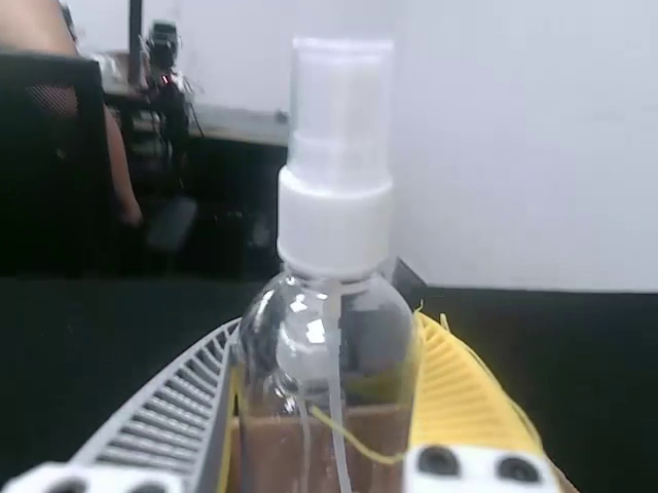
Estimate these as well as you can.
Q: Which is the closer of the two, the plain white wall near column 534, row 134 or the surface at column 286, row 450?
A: Closer: the surface at column 286, row 450
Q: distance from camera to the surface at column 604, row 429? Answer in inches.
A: Close to 13.4 in.
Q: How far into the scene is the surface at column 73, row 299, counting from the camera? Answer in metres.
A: It's about 0.384 m away.
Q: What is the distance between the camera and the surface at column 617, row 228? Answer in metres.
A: It's 0.789 m away.
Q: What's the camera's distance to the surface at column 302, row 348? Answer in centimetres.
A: The depth is 9.8 cm.
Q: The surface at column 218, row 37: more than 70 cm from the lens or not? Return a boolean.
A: True
